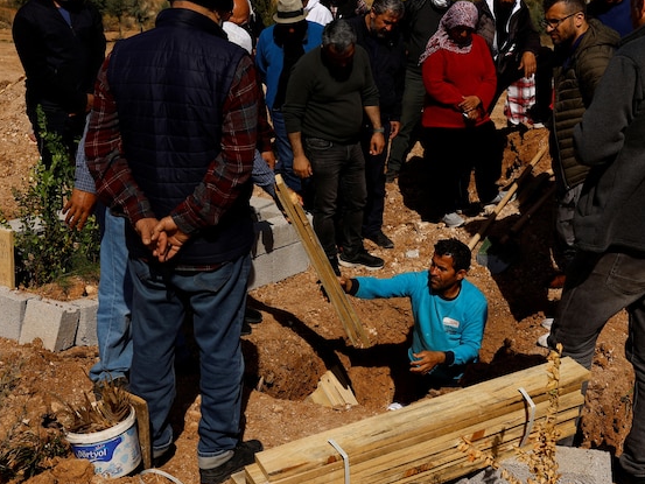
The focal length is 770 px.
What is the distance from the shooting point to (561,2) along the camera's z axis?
4.33 meters

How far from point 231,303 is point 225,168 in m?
0.61

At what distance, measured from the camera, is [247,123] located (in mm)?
2983

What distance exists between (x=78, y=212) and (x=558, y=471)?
2383 mm

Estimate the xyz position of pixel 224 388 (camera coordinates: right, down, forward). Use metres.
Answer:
(-0.42, 0.63, 3.33)

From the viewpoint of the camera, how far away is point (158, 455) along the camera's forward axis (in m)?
3.52

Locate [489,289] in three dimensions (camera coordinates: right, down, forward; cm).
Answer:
(136, 39, 622)

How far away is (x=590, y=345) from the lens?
3.44 metres

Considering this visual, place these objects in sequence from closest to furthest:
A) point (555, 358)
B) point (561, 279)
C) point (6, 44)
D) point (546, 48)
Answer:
1. point (555, 358)
2. point (561, 279)
3. point (546, 48)
4. point (6, 44)

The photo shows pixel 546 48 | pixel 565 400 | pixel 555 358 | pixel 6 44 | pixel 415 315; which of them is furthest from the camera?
pixel 6 44

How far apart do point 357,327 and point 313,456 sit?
213 cm

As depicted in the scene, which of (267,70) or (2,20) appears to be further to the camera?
(2,20)

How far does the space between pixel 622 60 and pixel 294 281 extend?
11.7 feet

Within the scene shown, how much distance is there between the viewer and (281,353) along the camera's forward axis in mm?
5081

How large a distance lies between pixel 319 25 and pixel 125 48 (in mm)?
3891

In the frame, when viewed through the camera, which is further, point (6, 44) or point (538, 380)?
point (6, 44)

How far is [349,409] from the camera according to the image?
178 inches

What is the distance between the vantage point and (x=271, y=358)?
500 cm

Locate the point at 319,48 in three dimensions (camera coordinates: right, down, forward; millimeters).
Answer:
(-25, -1403, 5518)

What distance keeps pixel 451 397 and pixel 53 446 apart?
173cm

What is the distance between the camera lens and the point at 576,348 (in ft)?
11.3

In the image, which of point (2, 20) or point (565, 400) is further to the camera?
point (2, 20)

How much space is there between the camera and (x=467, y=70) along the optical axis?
6261 millimetres
